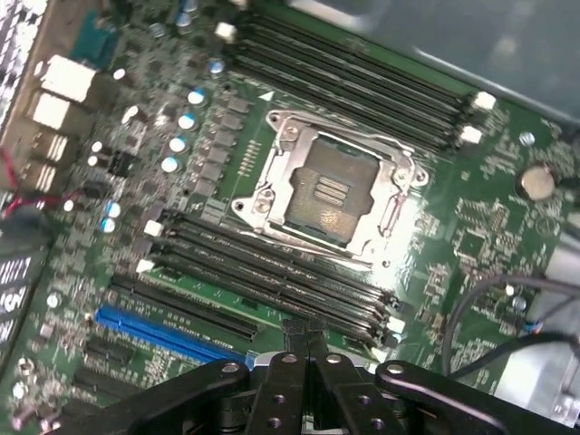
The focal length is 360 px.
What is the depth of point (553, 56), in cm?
17.0
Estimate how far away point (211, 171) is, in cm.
20.6
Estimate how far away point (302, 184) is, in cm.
21.1
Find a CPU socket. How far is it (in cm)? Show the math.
Position in the image: (335, 183)
Edges: (312, 252), (348, 127)
Apparent span = sqrt((348 - 312)^2 + (252 - 127)^2) = 130 px
Physical span: about 7.6 cm
Depth = focal length * physical span / apparent span = 360 * 7.6 / 130 = 21.0 cm
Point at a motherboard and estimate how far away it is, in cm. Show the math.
Position in the image: (256, 169)
Edges: (43, 217), (566, 217)
Apparent span = 566 - 43 = 523 px
Physical span: about 32.1 cm
Depth = focal length * physical span / apparent span = 360 * 32.1 / 523 = 22.1 cm
